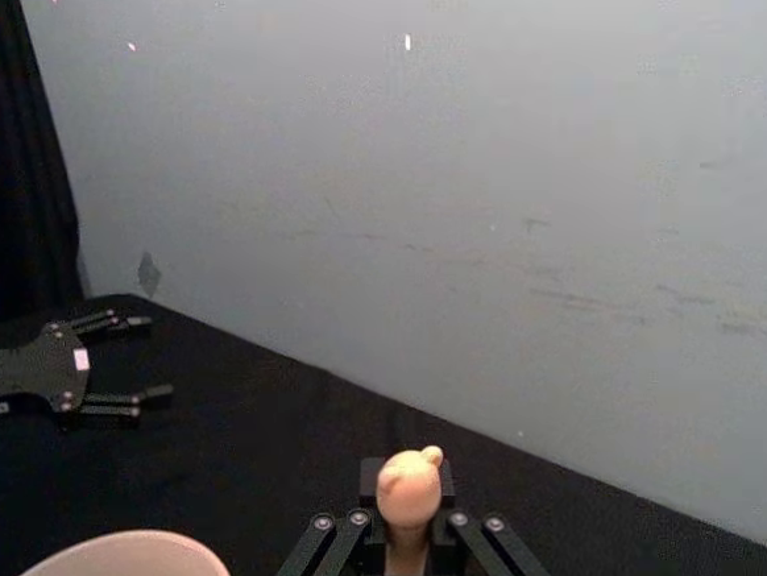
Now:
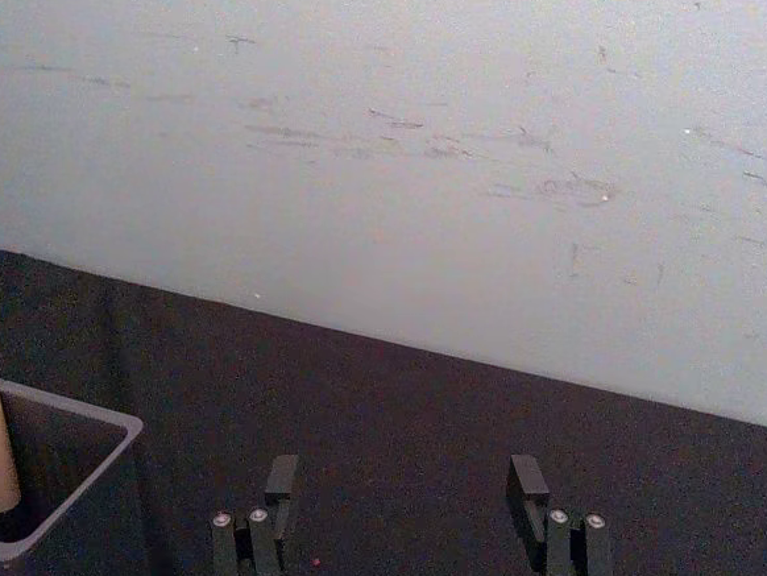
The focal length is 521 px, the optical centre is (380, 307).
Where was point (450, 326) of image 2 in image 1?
[733, 498]
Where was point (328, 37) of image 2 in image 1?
[619, 222]
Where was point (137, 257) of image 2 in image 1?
[416, 384]
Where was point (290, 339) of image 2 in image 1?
[555, 485]
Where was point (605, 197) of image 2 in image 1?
out of view
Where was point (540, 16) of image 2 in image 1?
out of view
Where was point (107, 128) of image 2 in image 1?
[409, 282]
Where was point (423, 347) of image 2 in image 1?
[698, 514]
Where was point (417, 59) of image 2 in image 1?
[712, 243]
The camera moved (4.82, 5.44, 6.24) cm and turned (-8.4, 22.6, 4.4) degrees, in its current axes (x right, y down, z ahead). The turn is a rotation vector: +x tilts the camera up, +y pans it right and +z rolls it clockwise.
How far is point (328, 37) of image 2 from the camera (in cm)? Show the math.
Same point in image 1: (619, 222)
Lens distortion: small
Without the rotation = (619, 222) rotated by (8.4, -22.6, -4.4) degrees = (393, 142)
Parallax in y = 142 - 37 = 105 px
Pixels from centre = 142 - 307 = -165 px
Depth = (focal length * move down - pixels from centre * move ahead) / parallax = (521 * 5.44 - (-165) * 6.24) / 105 = (2834.24 - (-1029.6)) / 105 = 3863.84 / 105 = 36.8 cm
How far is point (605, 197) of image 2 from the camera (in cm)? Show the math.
Same point in image 1: out of view, so can't triangulate
Depth by eye ~ 36.6 cm
